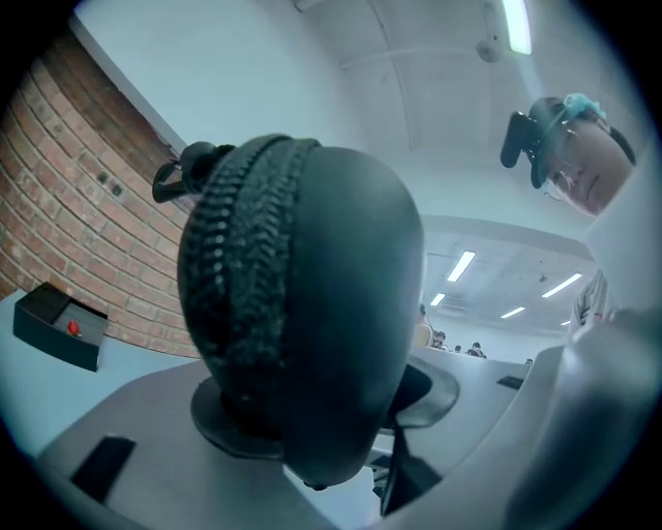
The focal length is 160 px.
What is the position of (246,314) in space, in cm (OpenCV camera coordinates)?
(-2.3, 1.4, 4.0)

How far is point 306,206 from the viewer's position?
0.143 feet

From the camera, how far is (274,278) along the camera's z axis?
0.138 feet

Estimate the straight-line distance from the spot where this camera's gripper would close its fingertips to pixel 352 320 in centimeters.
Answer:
7.8

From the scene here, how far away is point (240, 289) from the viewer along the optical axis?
0.041m

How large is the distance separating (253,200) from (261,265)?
20mm

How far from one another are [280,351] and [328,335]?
0.015 m

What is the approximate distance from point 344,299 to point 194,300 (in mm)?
45

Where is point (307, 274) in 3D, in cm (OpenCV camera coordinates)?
(-0.6, 0.3, 4.2)

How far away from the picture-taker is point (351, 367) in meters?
0.042

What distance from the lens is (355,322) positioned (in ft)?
0.138

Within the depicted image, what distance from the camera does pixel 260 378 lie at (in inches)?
1.58

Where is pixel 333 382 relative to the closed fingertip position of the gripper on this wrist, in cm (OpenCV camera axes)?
(-0.7, -1.6, -6.8)

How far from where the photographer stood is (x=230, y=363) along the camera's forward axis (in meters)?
0.040

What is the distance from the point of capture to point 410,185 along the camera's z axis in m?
1.376

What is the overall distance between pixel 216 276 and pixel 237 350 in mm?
23

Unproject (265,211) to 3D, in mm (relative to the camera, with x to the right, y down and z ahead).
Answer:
(-19, -15, 43)

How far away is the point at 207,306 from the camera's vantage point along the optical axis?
3.8cm

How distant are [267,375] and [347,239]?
48mm
